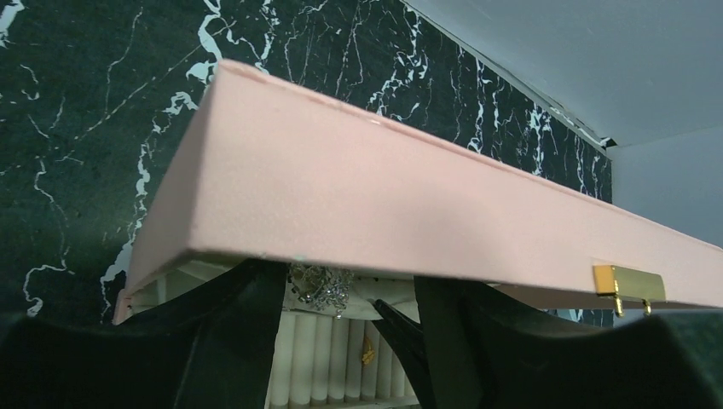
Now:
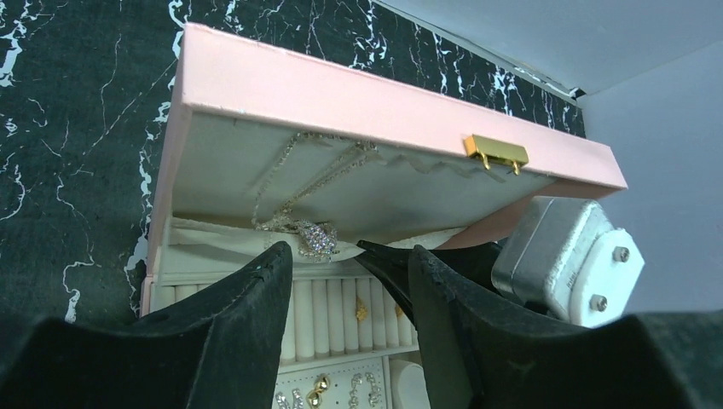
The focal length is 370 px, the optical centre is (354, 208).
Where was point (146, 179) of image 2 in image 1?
[144, 177]
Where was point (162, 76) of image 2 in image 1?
[181, 62]
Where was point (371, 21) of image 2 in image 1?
[415, 37]
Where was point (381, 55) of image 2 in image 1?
[421, 75]
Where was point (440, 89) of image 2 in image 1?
[475, 120]
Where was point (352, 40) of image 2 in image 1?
[393, 54]
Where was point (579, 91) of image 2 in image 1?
[610, 141]
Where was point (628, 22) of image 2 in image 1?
[681, 80]
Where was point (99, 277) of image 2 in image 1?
[69, 286]
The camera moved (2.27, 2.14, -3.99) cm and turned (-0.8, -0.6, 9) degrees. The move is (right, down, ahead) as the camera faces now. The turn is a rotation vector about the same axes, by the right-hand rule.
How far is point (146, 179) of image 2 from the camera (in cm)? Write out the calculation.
Match in image 1: (144, 177)
Lens distortion: small
With the camera's turn undone = (144, 177) rotated by (0.8, 0.6, -9) degrees = (146, 205)
Disparity in y = 205 − 179 = 26 px
Pixels from centre = 205 − 208 = -3 px
Depth = (focal length × move down − pixels from centre × move ahead) / disparity = (370 × 2.14 − (-3) × (-3.99)) / 26 = (791.8 − 11.97) / 26 = 779.83 / 26 = 30.0 cm
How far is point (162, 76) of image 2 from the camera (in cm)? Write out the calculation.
Match in image 1: (181, 62)
Lens distortion: small
With the camera's turn undone = (181, 62) rotated by (0.8, 0.6, -9) degrees = (164, 85)
Disparity in y = 85 − 76 = 9 px, too small to triangulate
Estimated depth ≈ 32.6 cm
